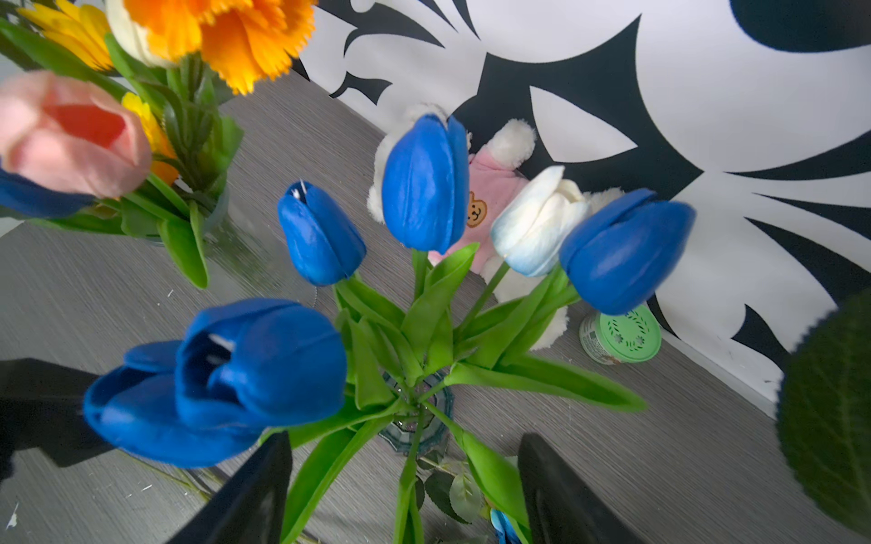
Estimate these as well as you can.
Operator: After a 0.1 m push forward along its pointing axis, is the end effector still shy of the green-lidded jar at (x=618, y=338)? Return JSON.
Robot: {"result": true}
Operator: To center the gripper on the green-lidded jar at (x=618, y=338), go left or right? Return JSON.
Robot: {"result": "right"}
